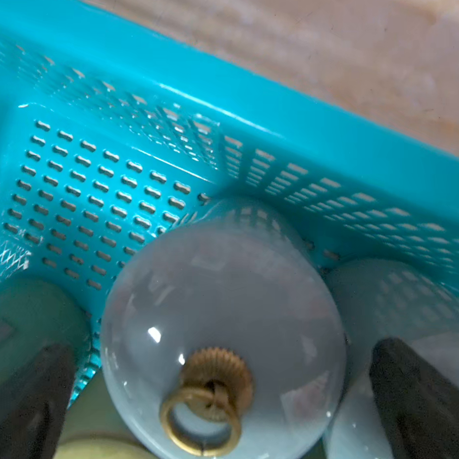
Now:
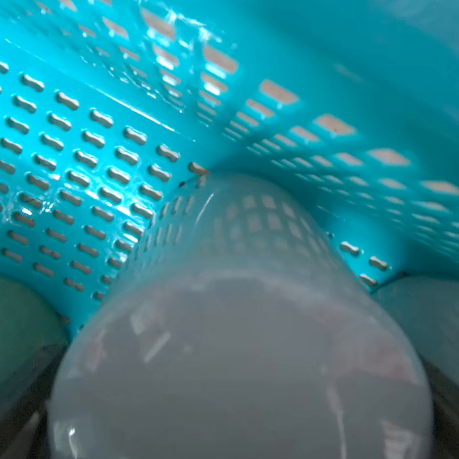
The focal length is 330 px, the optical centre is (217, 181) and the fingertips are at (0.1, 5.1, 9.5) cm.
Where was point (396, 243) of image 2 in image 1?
[348, 237]
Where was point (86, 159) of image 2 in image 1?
[101, 187]
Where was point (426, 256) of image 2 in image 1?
[370, 244]
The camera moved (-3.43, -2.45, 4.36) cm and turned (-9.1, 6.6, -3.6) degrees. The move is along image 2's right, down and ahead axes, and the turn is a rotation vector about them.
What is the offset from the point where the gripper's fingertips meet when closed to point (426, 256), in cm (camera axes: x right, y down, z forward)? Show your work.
Same point in image 1: (370, 244)
Lens distortion: small
With the camera's turn undone = (370, 244) rotated by (9.1, -6.6, 3.6) degrees = (321, 197)
Disparity in x = 321 - 426 = -105 px
Pixels from centre = 321 - 217 = 104 px
Depth = (focal length * move right - pixels from centre * move ahead) / disparity = (330 * (-3.43) - 104 * 4.36) / (-105) = (-1131.9 - 453.44) / (-105) = -1585.34 / (-105) = 15.1 cm
Right of the camera: about 9.6 cm
Down from the camera: about 3.2 cm
From the fingertips = (right, down, depth) - fingertips = (9.6, 3.2, 15.1) - (0.1, 5.1, 9.5) = (9.5, -1.9, 5.6) cm
Is that point where the fingertips would close? no
